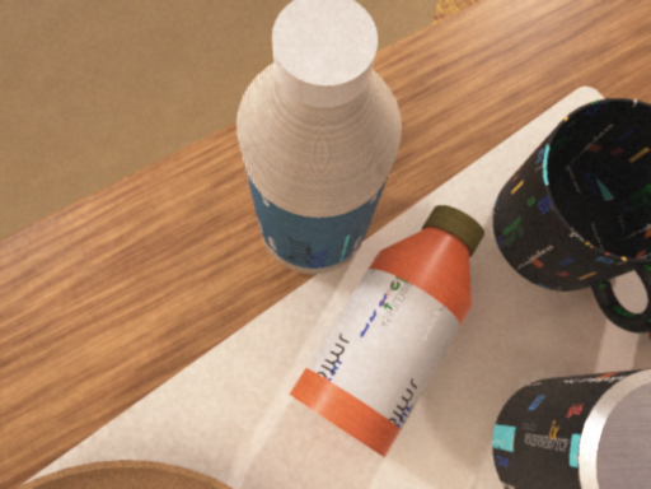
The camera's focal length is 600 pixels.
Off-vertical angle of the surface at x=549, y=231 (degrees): 0
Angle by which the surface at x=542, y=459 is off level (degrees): 90
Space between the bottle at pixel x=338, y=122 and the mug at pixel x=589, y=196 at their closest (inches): 3
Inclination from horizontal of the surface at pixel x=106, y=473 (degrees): 46
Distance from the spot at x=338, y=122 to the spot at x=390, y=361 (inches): 5
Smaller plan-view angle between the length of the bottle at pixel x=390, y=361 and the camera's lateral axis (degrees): 58
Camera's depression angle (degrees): 75
